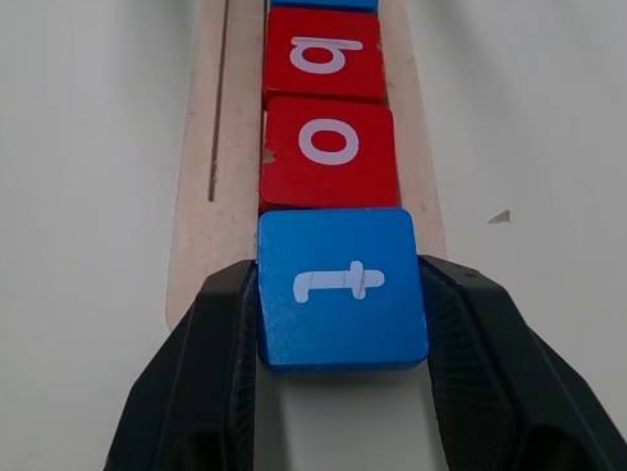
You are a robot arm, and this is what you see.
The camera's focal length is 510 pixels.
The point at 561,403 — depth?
0.063 m or so.
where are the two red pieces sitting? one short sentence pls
they're next to each other in the wooden tray.
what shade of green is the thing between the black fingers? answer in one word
blue
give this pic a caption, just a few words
robot gripper and letter blocks
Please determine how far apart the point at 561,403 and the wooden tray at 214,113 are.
0.103 m or so.
